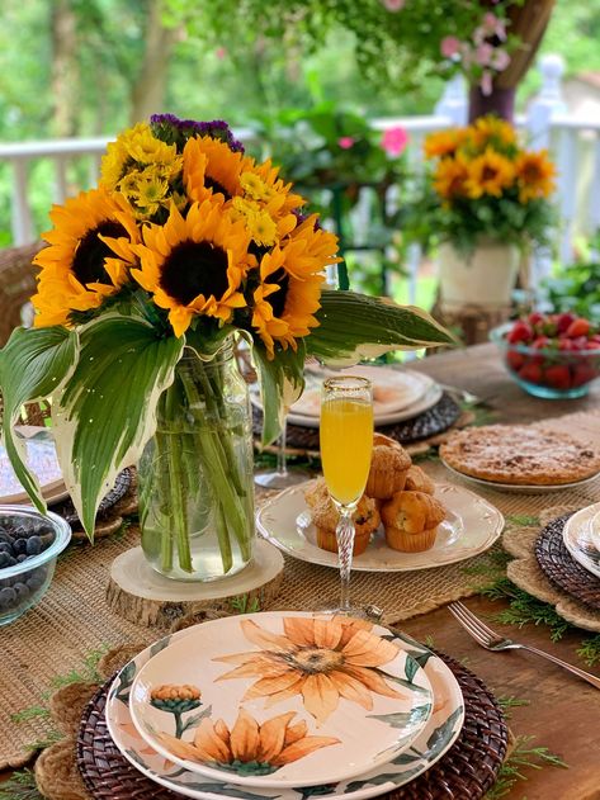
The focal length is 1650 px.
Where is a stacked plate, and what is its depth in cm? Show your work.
Location: (387, 396)
Edges: (253, 401), (440, 391)
Size in pixels = √((440 − 253)² + (401 − 391)²) = 187 px
True size ≈ 23.8 cm
Depth = focal length × true size / size in pixels = 1650 × 23.8 / 187 = 210.0 cm
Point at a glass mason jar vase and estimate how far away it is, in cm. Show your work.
Location: (199, 473)
Edges: (192, 580), (230, 339)
Size in pixels = √((230 − 192)² + (580 − 339)²) = 244 px
True size ≈ 22.9 cm
Depth = focal length × true size / size in pixels = 1650 × 22.9 / 244 = 154.9 cm
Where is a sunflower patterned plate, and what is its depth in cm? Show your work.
Location: (282, 700)
Edges: (130, 703), (431, 695)
Size in pixels = √((431 − 130)² + (703 − 695)²) = 301 px
True size ≈ 25.0 cm
Depth = focal length × true size / size in pixels = 1650 × 25.0 / 301 = 137.0 cm
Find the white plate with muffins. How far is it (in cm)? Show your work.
Location: (386, 517)
Edges: (256, 520), (502, 517)
Size in pixels = √((502 − 256)² + (520 − 517)²) = 246 px
True size ≈ 25.1 cm
Depth = focal length × true size / size in pixels = 1650 × 25.1 / 246 = 168.4 cm
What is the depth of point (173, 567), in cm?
157.9
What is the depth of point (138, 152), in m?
1.441
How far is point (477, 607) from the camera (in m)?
1.603
